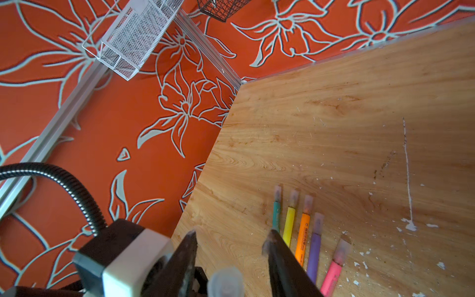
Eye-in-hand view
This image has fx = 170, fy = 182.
Comparing closeness to the camera, which of these claims is accurate: the teal-green pen located at (277,191) is nearer or the pink pen located at (344,249) is nearer? the pink pen is nearer
If the true camera distance of the teal-green pen located at (277,191) were mistakenly recorded as the distance of the pink pen located at (344,249), would the recorded value for the pink pen located at (344,249) be too low or too high? too high
Which way does the pink pen located at (344,249) travel if it's shoved outward, away from the photo's middle, right or left? right
Gripper yanks the purple pen located at (314,254) sideways, camera view: which way does it go, right or left? left
Was the camera aimed too far left to have the purple pen located at (314,254) centred? yes
If the camera panned left, would the pink pen located at (344,249)'s distance from the centre of the view grow? yes
